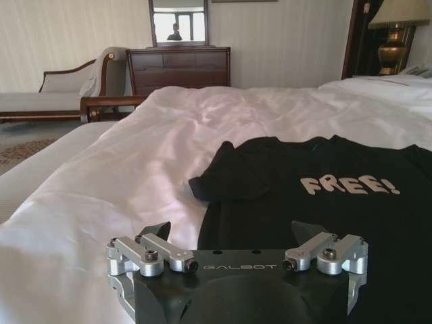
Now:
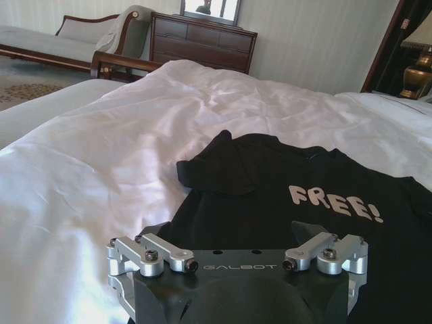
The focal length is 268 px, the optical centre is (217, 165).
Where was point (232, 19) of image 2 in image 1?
[203, 39]
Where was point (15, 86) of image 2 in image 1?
[10, 149]
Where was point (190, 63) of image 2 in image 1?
[174, 88]
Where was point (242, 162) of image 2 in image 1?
[250, 166]
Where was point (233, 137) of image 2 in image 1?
[235, 146]
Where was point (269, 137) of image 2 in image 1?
[269, 139]
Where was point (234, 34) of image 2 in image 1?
[208, 52]
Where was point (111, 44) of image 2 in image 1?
[94, 88]
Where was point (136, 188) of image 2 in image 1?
[156, 212]
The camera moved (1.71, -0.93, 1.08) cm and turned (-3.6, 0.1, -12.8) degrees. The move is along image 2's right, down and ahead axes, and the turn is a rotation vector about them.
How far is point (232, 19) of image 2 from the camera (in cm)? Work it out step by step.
In image 1: (203, 39)
Lens distortion: small
Corrected for the turn = (203, 39) rotated by (3.6, -0.1, 12.8) degrees = (233, 18)
Shift in x = 233 - 232 = 1 px, too small to triangulate
Estimated depth ≈ 317.5 cm
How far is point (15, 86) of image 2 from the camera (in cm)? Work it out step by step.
In image 1: (10, 149)
Lens distortion: small
Corrected for the turn = (10, 149) rotated by (3.6, -0.1, 12.8) degrees = (18, 86)
Shift in x = 18 - 15 = 3 px, too small to triangulate
Estimated depth ≈ 249.3 cm
